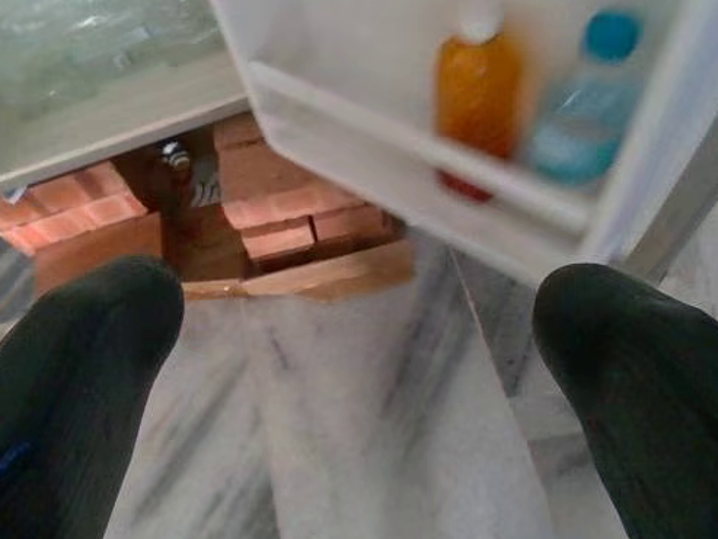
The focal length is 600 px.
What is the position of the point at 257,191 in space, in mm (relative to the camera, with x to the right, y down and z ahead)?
(-124, -94, 709)

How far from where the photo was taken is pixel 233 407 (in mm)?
791

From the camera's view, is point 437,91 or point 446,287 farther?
point 446,287

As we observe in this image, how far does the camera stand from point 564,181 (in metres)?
0.421

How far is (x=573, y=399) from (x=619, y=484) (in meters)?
0.015

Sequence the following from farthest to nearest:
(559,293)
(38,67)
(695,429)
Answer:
(38,67), (559,293), (695,429)

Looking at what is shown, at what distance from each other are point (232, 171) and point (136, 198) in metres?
0.202

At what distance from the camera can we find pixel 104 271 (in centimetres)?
8.5

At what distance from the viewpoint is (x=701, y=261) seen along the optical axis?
2.593 feet

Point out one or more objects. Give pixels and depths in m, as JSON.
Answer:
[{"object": "orange bottle", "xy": [478, 86], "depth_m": 0.428}, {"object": "blue-capped bottle", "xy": [576, 101], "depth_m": 0.404}, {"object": "marble floor", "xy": [332, 383], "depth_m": 0.789}]

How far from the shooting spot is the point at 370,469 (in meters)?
0.737

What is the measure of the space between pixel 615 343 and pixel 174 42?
2.482ft

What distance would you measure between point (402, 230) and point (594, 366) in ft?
2.401

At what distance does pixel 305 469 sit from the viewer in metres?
0.747

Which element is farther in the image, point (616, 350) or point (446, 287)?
point (446, 287)

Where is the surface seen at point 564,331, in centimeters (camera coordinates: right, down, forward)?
(3.2, 1.0, 9.6)

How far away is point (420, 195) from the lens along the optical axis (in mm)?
525

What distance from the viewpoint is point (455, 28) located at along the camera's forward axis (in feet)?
1.476
